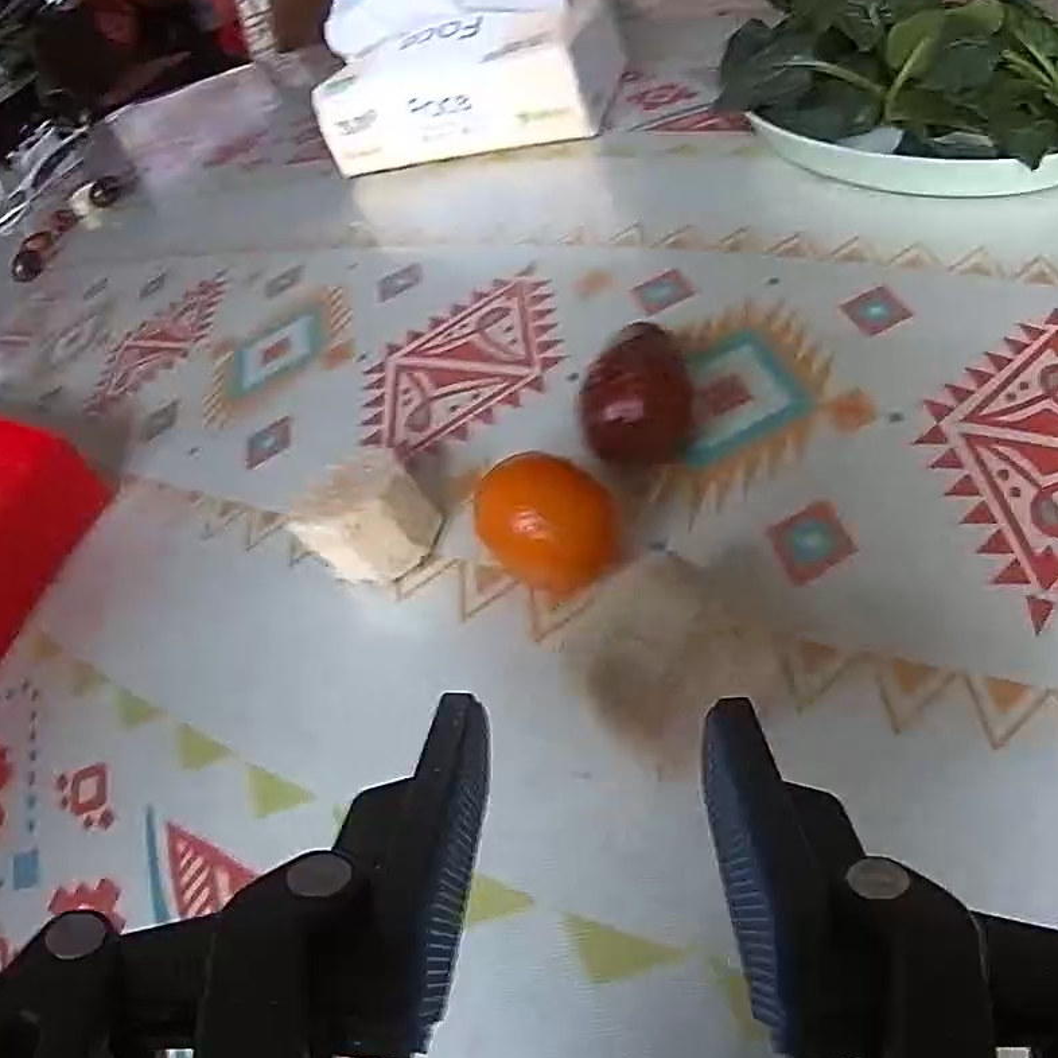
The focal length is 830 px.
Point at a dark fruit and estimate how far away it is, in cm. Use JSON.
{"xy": [634, 399], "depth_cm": 20.1}
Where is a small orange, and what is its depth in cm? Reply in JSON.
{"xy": [544, 514], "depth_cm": 17.9}
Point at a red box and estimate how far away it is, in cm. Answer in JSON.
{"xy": [12, 496], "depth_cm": 23.9}
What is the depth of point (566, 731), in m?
0.176
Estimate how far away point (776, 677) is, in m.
0.171
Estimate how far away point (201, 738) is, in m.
0.199
